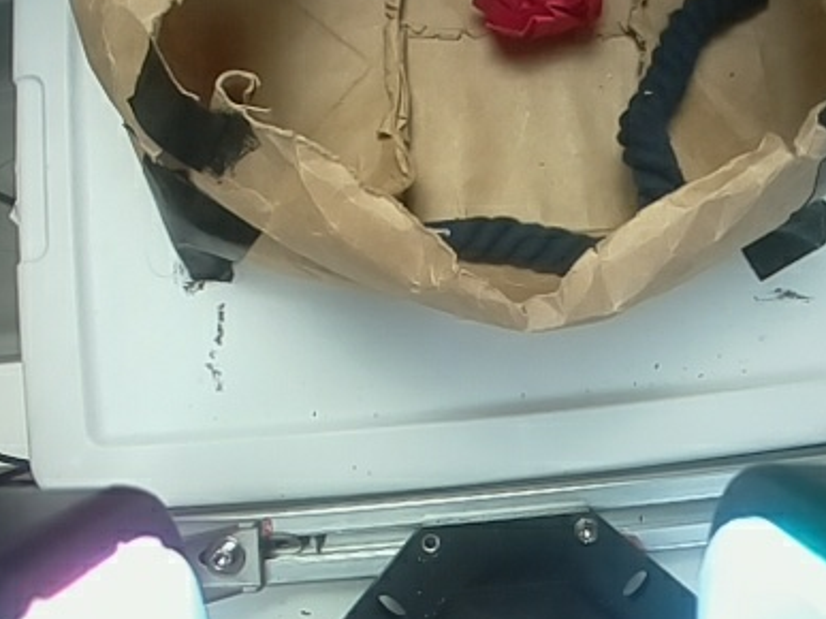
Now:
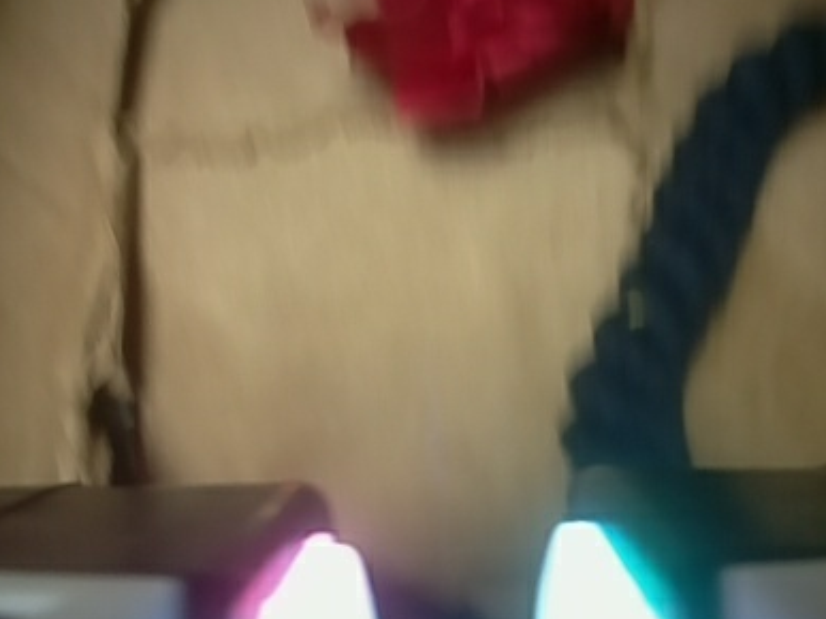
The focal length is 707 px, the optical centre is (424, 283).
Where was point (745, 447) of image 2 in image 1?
[685, 173]
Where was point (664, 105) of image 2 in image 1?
[651, 22]
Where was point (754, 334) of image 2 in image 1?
[689, 124]
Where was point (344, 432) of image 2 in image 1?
[503, 162]
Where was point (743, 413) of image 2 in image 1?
[684, 158]
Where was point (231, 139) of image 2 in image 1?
[450, 28]
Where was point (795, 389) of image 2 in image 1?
[707, 149]
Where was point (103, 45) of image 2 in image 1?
out of view
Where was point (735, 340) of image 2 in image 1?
[681, 126]
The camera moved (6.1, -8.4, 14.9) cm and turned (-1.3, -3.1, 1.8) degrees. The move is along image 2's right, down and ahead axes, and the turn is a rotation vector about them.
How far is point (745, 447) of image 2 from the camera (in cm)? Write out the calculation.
In image 1: (685, 173)
Lens distortion: small
With the camera's turn undone = (685, 173) rotated by (1.3, 3.1, -1.8) degrees = (727, 145)
Shift in y = 145 - 447 = -302 px
Pixels from centre = 145 - 283 = -138 px
Depth = (focal length · move down - pixels from centre · move ahead) / shift = (707 · (-8.4) - (-138) · 14.9) / (-302) = (-5938.8 - (-2056.2)) / (-302) = -3882.6 / (-302) = 12.9 cm
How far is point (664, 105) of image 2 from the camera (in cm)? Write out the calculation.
In image 1: (651, 22)
Lens distortion: small
With the camera's turn undone = (651, 22) rotated by (1.3, 3.1, -1.8) degrees = (687, -9)
Shift in y = -9 - 105 = -114 px
Pixels from centre = -9 - 283 = -292 px
Depth = (focal length · move down - pixels from centre · move ahead) / shift = (707 · (-8.4) - (-292) · 14.9) / (-114) = (-5938.8 - (-4350.8)) / (-114) = -1588 / (-114) = 13.9 cm
